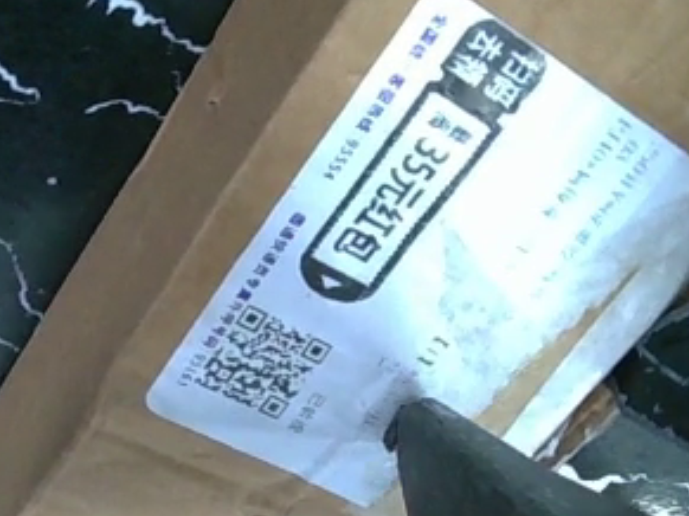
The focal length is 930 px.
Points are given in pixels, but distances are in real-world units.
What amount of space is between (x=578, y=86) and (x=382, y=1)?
3.0 centimetres

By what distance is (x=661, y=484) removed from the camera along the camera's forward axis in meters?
0.265

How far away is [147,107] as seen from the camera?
0.197m

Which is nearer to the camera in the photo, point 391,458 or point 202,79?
point 391,458

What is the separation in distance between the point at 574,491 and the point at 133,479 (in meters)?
0.074

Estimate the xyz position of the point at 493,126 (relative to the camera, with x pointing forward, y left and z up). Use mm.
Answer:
(134, -20, 18)

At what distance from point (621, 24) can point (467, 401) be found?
0.061 m

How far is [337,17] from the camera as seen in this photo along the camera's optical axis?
12.4 cm

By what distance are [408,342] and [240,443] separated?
0.032 meters

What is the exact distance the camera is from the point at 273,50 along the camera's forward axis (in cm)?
14.2

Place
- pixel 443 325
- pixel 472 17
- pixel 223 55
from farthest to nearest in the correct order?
pixel 223 55
pixel 443 325
pixel 472 17

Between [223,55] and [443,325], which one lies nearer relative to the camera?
[443,325]

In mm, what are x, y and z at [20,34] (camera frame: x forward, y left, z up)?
(185, 67, 47)

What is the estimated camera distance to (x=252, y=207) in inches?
5.23

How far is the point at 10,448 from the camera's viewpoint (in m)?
0.175

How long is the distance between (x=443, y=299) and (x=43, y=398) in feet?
0.256

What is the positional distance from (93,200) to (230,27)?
0.054 metres

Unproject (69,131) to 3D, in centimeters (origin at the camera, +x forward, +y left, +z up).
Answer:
(19.6, 6.0, 2.8)

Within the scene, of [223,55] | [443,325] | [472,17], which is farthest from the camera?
[223,55]

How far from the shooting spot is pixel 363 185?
0.441ft

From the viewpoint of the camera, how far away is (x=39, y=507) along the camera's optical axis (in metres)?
0.148

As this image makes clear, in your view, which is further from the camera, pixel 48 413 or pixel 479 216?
pixel 48 413

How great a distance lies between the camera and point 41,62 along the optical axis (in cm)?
18.9
